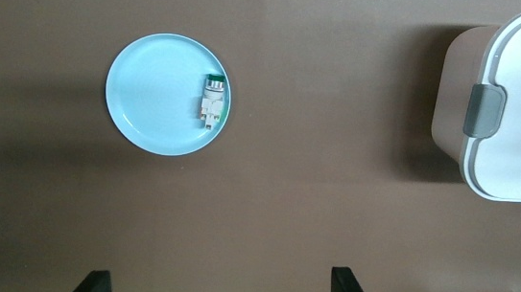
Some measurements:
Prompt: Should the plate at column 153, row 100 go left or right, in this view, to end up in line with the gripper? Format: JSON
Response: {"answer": "right"}

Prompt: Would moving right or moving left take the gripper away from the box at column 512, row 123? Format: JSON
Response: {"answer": "left"}

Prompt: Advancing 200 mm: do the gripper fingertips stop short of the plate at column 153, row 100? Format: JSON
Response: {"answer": true}

